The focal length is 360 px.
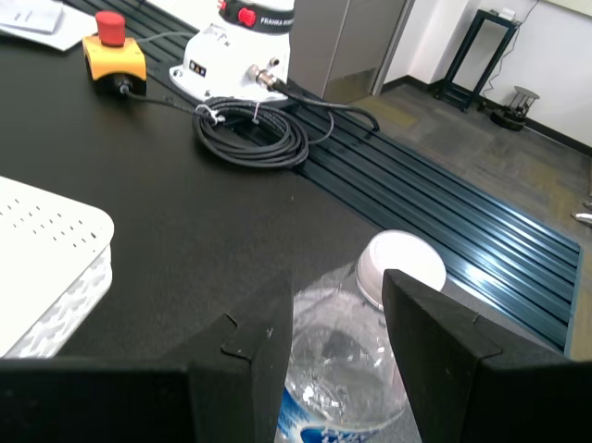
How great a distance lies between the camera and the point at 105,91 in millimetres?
525

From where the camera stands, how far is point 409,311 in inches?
3.21

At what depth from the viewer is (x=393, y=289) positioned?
9.2 cm

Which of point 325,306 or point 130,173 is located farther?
point 130,173

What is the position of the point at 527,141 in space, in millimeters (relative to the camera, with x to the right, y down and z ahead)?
(2047, -705, 3116)

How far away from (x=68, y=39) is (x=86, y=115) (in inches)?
9.20

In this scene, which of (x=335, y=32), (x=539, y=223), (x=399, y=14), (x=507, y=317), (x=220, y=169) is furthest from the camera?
(x=399, y=14)

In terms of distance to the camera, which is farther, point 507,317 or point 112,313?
point 507,317

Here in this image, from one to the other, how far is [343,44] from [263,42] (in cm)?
196.9

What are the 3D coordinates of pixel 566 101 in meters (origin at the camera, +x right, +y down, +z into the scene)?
(2.304, -1.026, 2.988)

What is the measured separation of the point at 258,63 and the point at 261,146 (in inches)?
6.16

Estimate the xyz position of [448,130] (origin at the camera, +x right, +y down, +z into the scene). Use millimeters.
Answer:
(1232, -731, 2869)

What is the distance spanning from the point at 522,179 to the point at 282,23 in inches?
99.95

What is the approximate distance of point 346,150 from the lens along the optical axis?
571 mm

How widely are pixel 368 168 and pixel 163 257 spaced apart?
0.332 meters

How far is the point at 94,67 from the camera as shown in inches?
19.60

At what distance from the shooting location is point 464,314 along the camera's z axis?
72 millimetres

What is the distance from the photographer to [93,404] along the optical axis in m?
0.034

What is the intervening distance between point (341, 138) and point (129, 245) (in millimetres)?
381

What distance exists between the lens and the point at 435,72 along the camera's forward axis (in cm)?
322.9

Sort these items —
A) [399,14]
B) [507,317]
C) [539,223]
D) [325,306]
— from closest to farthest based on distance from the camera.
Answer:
1. [325,306]
2. [507,317]
3. [539,223]
4. [399,14]

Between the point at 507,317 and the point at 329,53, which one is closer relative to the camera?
the point at 507,317

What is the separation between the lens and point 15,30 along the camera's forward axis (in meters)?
0.577
